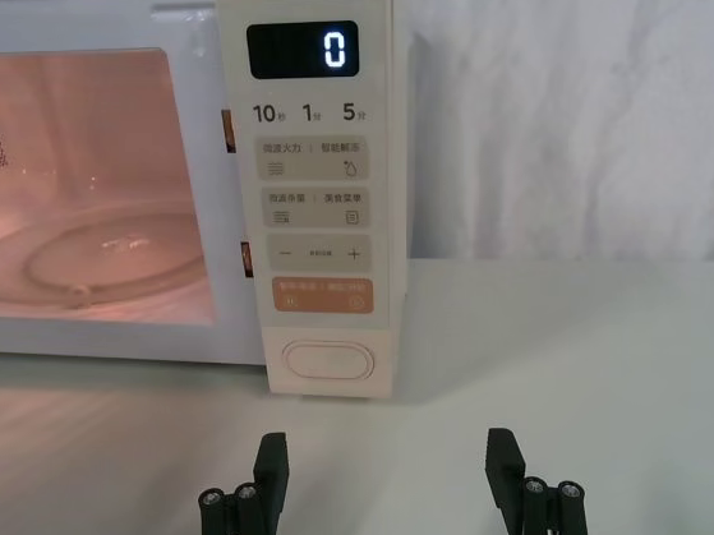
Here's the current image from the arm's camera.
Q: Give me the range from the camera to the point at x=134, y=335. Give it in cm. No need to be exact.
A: 35
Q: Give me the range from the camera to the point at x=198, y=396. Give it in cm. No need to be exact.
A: 35
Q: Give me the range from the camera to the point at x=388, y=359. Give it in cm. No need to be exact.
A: 30
